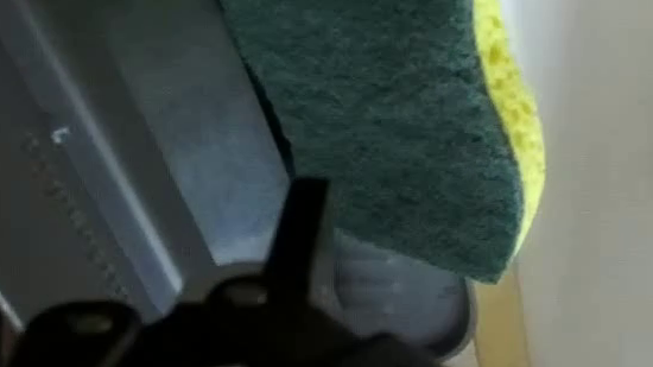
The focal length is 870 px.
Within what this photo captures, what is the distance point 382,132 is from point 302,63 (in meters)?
0.027

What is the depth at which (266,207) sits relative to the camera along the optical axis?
0.252 m

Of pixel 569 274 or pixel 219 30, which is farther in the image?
pixel 569 274

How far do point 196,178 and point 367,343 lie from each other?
0.122 meters

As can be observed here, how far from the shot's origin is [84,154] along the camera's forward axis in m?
0.179

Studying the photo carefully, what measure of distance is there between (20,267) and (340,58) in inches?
3.46

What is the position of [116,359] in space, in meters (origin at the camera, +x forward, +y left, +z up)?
(0.105, 0.024, -0.020)

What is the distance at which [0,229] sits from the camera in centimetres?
15.7

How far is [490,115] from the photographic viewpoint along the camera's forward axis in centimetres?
19.8

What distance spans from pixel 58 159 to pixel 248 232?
0.073 m

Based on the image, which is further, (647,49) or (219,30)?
(647,49)

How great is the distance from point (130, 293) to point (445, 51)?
8.7cm

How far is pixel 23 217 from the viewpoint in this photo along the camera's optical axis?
0.536 feet

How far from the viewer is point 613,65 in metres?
0.467

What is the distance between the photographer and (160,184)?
196 millimetres

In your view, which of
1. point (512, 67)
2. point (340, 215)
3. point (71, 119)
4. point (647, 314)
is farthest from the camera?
point (647, 314)

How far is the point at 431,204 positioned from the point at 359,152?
0.079 ft

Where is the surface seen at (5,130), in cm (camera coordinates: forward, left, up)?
(16.1, 5.7, 1.0)

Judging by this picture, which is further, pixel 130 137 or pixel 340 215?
pixel 340 215

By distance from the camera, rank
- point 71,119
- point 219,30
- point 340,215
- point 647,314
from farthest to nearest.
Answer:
point 647,314 > point 340,215 > point 219,30 > point 71,119

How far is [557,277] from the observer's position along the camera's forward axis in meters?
0.481

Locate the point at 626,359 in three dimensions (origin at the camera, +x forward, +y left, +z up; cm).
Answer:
(62.4, -21.6, -12.7)

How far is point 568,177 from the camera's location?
47.9 centimetres
